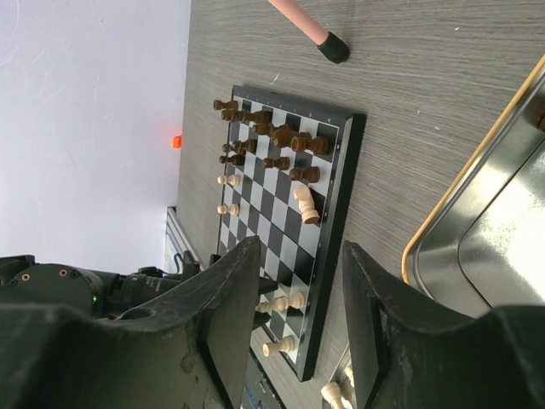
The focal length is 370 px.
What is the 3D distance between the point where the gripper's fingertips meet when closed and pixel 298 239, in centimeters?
23.5

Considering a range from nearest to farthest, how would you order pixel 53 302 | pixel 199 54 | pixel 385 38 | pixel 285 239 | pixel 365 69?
pixel 53 302
pixel 385 38
pixel 365 69
pixel 285 239
pixel 199 54

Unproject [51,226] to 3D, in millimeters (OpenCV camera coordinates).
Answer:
(-508, 50, 896)

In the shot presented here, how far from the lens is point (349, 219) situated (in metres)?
0.33

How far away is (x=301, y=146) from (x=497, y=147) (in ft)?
0.61

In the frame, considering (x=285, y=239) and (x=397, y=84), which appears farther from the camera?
(x=285, y=239)

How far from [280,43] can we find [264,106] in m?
0.08

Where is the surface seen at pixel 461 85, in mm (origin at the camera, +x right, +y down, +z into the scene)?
(122, -77, 227)

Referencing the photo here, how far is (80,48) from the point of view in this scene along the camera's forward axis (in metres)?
0.78

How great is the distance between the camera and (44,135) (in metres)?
0.81

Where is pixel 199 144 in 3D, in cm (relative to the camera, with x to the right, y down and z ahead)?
(-14.1, -11.8, 74.1)

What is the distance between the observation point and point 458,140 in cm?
23.1

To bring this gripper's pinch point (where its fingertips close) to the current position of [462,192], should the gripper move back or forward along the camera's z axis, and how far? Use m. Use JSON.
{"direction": "forward", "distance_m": 0.034}

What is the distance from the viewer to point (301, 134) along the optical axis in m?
0.36

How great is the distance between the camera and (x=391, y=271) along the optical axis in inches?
11.33

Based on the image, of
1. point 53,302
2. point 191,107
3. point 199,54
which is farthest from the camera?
point 191,107

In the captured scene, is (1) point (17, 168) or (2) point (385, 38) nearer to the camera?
(2) point (385, 38)

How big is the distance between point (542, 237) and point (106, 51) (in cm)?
85.6

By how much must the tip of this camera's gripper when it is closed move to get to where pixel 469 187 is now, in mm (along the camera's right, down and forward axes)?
(91, -26, 32)

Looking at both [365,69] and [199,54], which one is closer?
[365,69]

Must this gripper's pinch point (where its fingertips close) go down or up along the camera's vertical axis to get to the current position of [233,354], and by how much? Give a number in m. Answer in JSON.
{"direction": "down", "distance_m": 0.023}

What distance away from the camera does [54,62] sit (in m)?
0.77

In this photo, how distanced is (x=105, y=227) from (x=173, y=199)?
175 millimetres

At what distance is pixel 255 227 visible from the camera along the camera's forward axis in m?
0.48

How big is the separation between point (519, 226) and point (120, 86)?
0.84 meters

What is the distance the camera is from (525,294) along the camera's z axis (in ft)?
0.63
